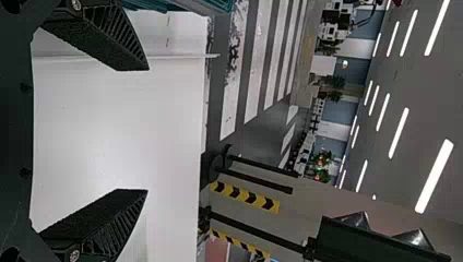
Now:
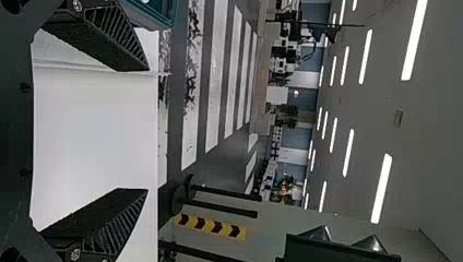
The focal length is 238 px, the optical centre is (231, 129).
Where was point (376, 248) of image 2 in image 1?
[420, 242]
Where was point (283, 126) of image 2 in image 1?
[326, 98]
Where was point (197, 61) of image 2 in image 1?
[241, 28]
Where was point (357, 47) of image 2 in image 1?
[428, 11]
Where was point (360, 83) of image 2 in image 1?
[426, 55]
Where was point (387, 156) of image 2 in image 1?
[447, 142]
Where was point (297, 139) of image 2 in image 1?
[340, 113]
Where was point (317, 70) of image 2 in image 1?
[372, 37]
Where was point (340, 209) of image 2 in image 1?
[379, 191]
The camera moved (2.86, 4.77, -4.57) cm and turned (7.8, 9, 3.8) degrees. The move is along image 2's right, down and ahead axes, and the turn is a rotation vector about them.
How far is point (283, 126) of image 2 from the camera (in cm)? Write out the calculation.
Same point in image 1: (326, 98)
Lens distortion: small
With the camera's turn undone = (326, 98) rotated by (-7.8, -9, -3.8) degrees = (283, 127)
Disparity in y = 127 − 126 = 1 px, too small to triangulate
Depth by eye ≈ 1349.2 cm
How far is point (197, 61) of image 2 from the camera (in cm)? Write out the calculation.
Same point in image 1: (241, 28)
Lens distortion: small
With the camera's turn undone = (241, 28) rotated by (-7.8, -9, -3.8) degrees = (198, 65)
Disparity in y = 65 − 61 = 4 px, too small to triangulate
Depth by eye ≈ 264.9 cm
